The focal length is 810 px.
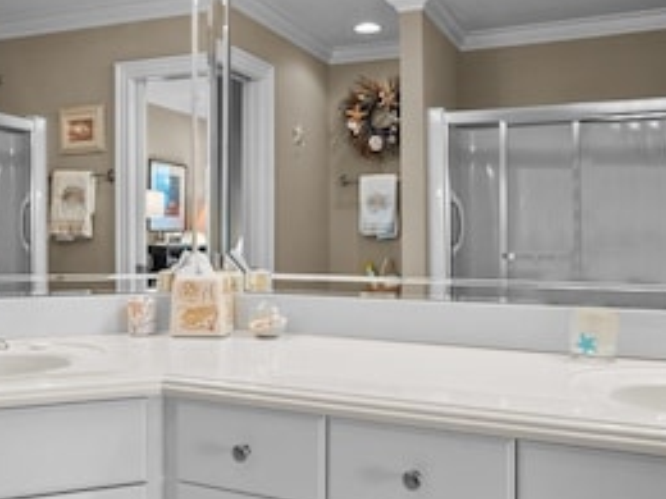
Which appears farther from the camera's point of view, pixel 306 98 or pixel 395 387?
pixel 306 98

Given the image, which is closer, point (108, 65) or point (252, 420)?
point (252, 420)

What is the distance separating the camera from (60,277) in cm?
208

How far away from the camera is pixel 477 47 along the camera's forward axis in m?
1.90

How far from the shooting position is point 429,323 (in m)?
1.95

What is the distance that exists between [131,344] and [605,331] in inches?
41.9

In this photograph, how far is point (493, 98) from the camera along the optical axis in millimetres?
1877

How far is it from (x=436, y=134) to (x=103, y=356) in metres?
0.92

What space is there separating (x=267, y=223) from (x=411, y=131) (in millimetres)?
482

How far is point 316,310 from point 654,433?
1109 millimetres

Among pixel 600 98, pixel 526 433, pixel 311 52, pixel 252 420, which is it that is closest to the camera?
pixel 526 433

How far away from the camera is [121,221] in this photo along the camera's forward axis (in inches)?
85.2

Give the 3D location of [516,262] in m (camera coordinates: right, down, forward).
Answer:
(0.41, 0.03, 1.86)

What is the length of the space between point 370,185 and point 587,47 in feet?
1.92

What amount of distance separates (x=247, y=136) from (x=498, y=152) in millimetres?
713

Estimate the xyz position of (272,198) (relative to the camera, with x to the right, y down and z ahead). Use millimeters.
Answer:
(-167, -139, 2196)

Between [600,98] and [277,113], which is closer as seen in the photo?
[600,98]

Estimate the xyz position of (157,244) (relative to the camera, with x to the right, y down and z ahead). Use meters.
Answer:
(-0.48, -0.01, 2.20)

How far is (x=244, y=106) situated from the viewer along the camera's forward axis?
2.24 meters

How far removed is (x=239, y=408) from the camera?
1414 mm

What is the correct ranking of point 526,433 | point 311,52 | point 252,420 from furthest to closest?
point 311,52 > point 252,420 > point 526,433

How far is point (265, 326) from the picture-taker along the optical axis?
6.63 ft

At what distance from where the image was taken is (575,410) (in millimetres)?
1183
